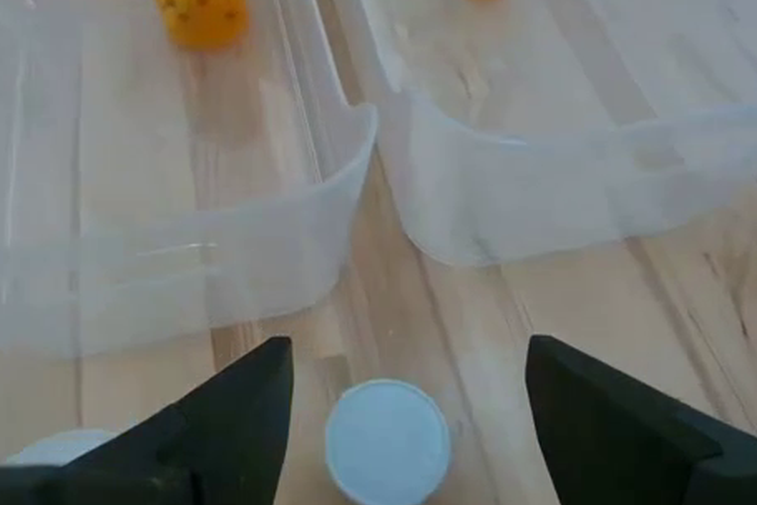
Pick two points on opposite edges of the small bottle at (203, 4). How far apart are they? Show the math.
Real size ~ 3.7 cm
Edges: (158, 4), (246, 4)
Size in the image = 246 - 158 = 88 px
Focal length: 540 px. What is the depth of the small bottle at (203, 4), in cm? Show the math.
Distance = focal length * real size / size in the image = 540 * 3.7 / 88 = 22.7 cm
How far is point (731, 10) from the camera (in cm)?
25.6
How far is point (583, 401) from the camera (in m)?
0.078
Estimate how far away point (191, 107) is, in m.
0.229
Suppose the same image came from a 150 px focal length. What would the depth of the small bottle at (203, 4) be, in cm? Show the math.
Distance = focal length * real size / size in the image = 150 * 3.7 / 88 = 6.3 cm
